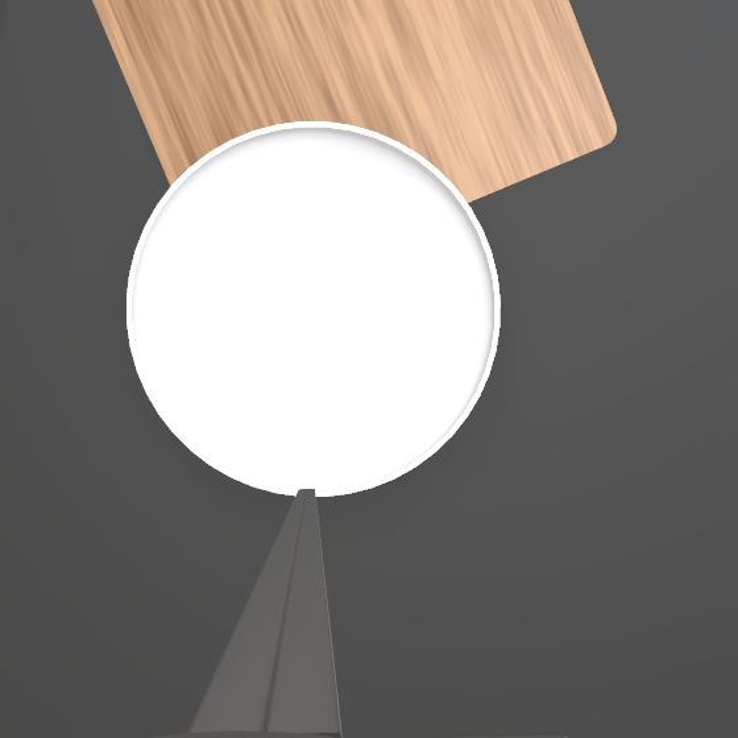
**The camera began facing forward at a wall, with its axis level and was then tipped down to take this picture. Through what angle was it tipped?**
88°

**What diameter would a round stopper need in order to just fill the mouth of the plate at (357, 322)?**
18.4 cm

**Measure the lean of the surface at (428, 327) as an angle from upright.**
90°

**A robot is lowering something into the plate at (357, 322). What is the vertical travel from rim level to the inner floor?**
1.3 cm

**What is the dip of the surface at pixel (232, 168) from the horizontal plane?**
26°

